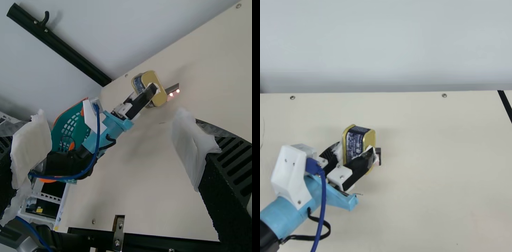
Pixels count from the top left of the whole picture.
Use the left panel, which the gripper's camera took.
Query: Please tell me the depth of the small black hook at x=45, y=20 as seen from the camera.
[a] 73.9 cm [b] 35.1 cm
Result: a
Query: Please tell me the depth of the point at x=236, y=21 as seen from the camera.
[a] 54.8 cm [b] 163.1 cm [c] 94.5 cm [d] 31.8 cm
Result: a
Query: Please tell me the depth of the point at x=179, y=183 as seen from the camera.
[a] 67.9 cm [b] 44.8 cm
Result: b
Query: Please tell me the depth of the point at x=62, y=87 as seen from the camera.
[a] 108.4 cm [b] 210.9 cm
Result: a
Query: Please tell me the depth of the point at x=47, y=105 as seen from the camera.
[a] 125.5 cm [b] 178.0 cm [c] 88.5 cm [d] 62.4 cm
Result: a
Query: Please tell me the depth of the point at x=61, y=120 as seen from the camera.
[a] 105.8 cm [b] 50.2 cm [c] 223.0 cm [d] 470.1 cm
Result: a
